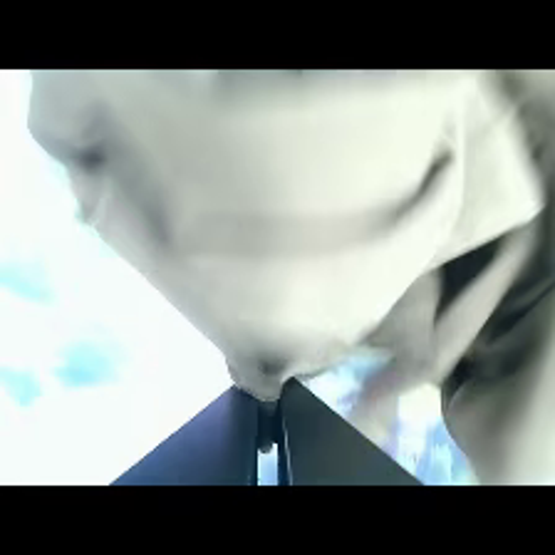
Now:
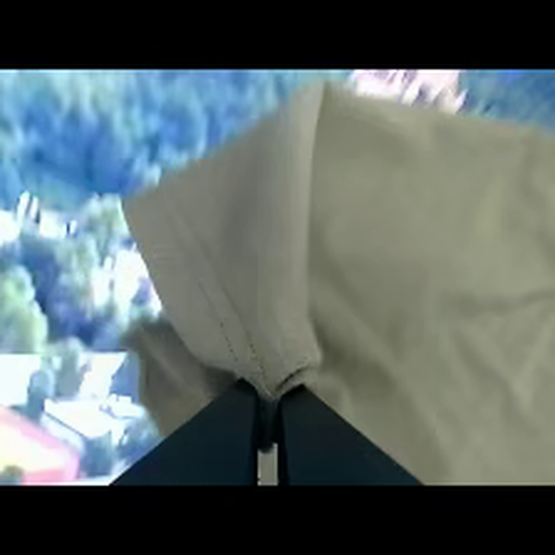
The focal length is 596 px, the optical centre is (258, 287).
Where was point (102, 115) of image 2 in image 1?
out of view
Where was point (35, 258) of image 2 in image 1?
out of view
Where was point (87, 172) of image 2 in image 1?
out of view
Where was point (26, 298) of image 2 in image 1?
out of view
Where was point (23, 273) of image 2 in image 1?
out of view
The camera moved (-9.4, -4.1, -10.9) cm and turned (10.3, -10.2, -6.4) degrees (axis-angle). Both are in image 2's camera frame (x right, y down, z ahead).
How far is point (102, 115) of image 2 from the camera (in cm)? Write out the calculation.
In image 1: out of view, so can't triangulate
Depth ≈ 27.0 cm
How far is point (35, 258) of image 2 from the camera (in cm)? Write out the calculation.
In image 1: out of view, so can't triangulate
Depth ≈ 26.7 cm
